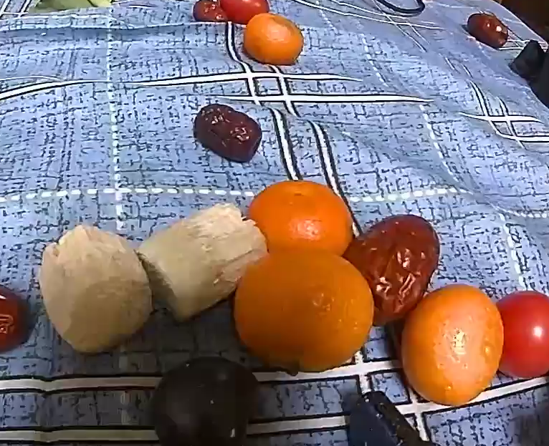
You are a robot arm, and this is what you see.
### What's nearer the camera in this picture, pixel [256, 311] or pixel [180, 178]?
Pixel [256, 311]

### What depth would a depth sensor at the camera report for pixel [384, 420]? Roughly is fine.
~96 millimeters

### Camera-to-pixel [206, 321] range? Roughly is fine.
~125 millimeters

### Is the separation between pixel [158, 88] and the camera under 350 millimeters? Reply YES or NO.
YES

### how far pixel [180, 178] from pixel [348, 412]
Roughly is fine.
~101 millimeters

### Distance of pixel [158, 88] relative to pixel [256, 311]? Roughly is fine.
~136 millimeters

